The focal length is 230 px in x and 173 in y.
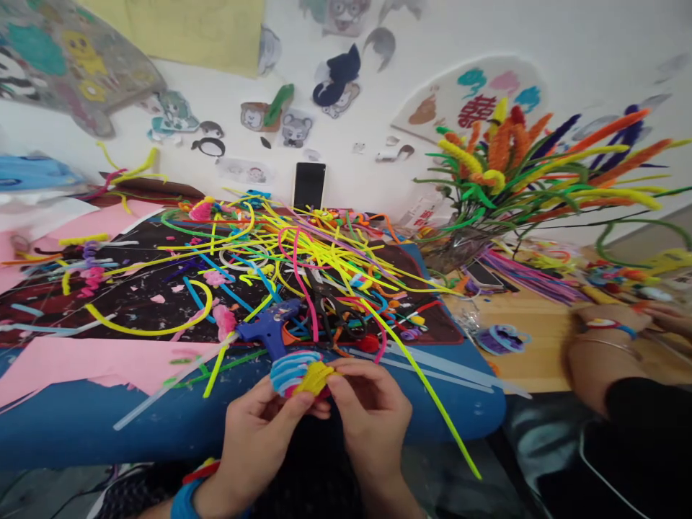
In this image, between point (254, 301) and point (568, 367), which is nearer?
point (254, 301)

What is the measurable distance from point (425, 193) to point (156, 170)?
681 millimetres

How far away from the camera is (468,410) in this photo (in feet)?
1.10

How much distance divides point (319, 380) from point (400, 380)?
0.549ft

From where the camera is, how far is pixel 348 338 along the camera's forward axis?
33.1cm

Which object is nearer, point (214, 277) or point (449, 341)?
point (214, 277)

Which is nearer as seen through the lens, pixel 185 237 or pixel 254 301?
pixel 254 301

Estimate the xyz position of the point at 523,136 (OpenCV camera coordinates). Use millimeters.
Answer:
(229, -218, 381)

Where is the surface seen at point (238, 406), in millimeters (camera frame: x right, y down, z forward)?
(-93, 169, 177)

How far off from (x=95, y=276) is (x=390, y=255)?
0.52 metres

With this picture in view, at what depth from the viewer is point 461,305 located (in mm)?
547

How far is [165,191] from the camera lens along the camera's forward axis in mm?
461

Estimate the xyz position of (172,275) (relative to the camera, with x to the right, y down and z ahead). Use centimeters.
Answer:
(-26.8, 3.3, 30.0)

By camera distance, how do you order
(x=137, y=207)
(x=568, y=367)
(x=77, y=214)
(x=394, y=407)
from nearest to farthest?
(x=394, y=407) < (x=77, y=214) < (x=137, y=207) < (x=568, y=367)

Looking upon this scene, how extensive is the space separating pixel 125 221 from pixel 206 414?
422 millimetres

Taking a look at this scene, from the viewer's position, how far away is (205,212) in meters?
0.41

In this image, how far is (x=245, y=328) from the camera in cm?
25.7

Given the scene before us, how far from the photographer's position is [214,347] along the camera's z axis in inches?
9.38

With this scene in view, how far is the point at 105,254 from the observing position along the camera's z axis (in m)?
0.29

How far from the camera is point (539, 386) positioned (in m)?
0.46

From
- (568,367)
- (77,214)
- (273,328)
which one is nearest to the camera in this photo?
(273,328)

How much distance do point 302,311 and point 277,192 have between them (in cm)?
41.9

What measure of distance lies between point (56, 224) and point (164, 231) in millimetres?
155
